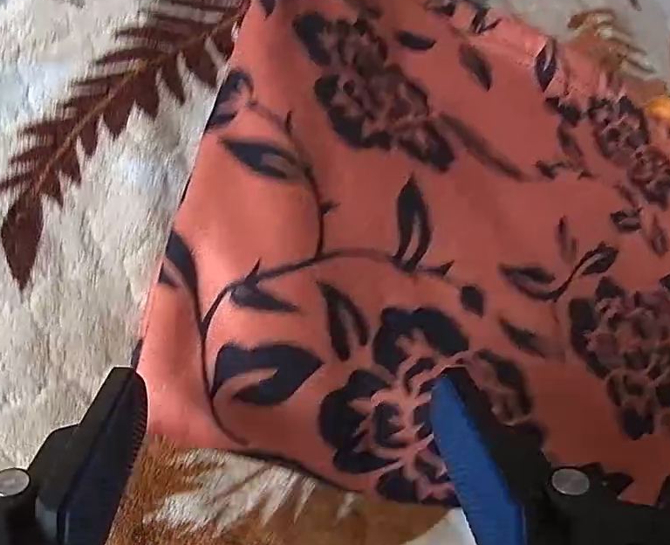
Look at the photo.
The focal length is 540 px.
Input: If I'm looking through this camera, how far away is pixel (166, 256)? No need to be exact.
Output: 15 centimeters
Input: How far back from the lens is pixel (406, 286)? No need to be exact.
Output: 17 centimeters
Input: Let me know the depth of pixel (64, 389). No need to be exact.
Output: 15 centimeters
